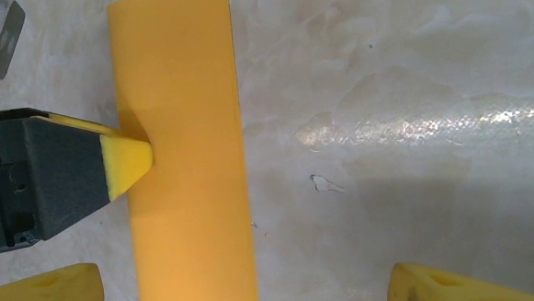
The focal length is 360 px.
[request] What lateral and vertical jog brings the TCP onto the line toward the paper at (171,34)?
[reply] The offset is 4.3 cm to the left and 3.8 cm up.
[request] How far should I advance the hand so its fingertips are level with the paper at (171,34)?
[reply] Close to 15.1 cm.
